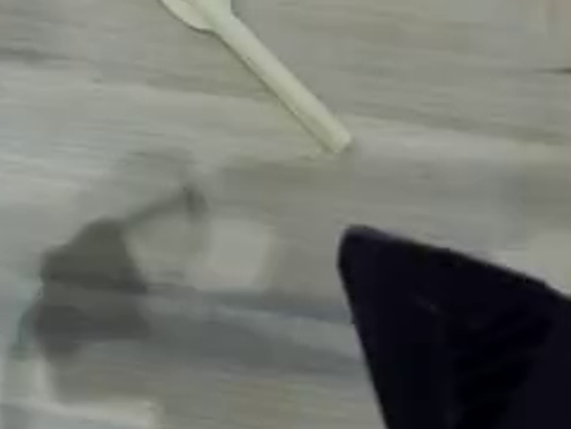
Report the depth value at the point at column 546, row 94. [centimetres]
38.8 cm.
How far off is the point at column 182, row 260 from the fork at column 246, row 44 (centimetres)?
Roughly 9.5 cm in a straight line.
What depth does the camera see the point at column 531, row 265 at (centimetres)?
Roughly 38.9 cm.
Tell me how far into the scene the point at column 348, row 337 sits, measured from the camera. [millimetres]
379 mm or so.
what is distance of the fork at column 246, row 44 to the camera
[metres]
That's 0.364 m.
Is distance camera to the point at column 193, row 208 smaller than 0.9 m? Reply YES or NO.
YES
